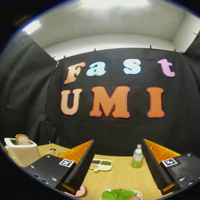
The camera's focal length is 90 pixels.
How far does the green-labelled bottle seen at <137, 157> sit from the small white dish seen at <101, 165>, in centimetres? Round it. 23
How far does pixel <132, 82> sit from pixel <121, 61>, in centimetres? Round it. 39
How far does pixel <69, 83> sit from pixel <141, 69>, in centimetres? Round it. 91
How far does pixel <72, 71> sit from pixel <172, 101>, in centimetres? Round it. 130
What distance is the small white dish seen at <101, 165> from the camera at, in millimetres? 418
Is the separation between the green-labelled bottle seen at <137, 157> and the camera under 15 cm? No.
